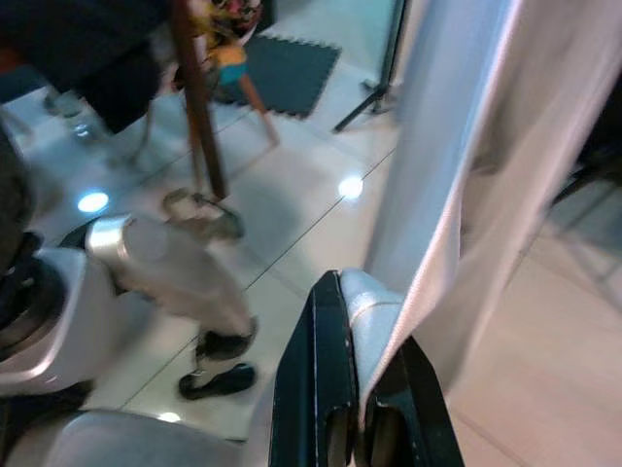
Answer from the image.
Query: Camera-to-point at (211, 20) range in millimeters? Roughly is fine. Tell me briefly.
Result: The camera is 970 millimeters from the point at (211, 20).
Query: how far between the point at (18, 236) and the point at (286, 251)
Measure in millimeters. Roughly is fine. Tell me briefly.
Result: Best guess: 882 millimeters.
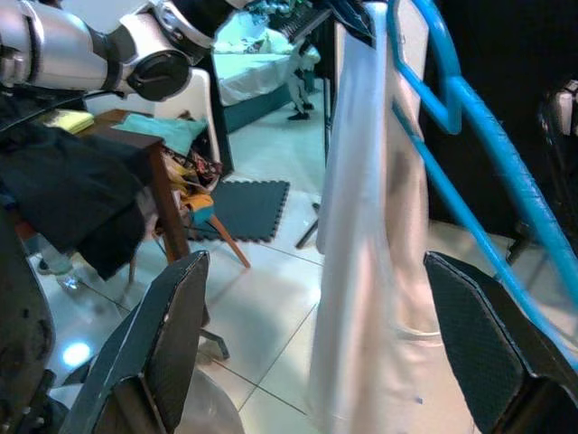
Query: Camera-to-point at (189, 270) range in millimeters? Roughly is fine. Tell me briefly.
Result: The camera is 96 millimeters from the point at (189, 270).
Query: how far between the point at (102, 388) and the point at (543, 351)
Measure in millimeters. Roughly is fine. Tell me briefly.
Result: Best guess: 81 millimeters.
